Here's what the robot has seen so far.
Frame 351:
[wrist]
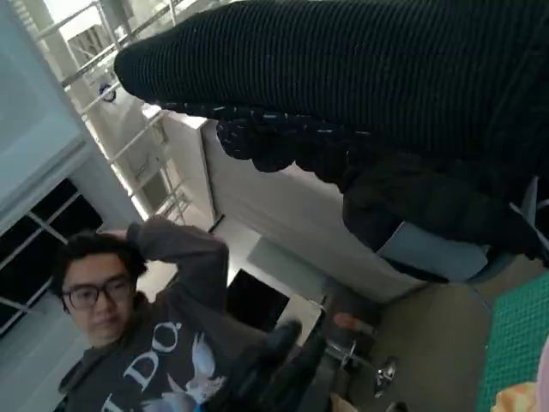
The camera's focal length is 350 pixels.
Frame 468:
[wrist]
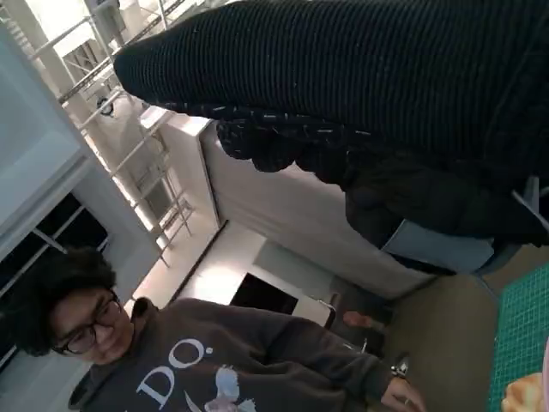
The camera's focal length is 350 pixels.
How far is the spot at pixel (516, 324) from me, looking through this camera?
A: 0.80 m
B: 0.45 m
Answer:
B: 0.45 m
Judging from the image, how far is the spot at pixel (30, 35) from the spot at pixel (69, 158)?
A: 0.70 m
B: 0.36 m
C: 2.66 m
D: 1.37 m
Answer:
A: 0.70 m
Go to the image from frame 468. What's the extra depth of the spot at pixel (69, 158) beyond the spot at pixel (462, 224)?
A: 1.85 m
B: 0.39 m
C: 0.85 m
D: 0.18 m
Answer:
C: 0.85 m
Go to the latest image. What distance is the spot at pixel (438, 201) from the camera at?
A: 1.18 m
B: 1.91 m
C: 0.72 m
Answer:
A: 1.18 m
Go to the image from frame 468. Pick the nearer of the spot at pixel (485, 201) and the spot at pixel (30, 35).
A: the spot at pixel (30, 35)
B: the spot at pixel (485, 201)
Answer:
B: the spot at pixel (485, 201)
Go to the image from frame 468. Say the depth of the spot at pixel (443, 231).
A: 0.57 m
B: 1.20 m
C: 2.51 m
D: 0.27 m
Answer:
B: 1.20 m
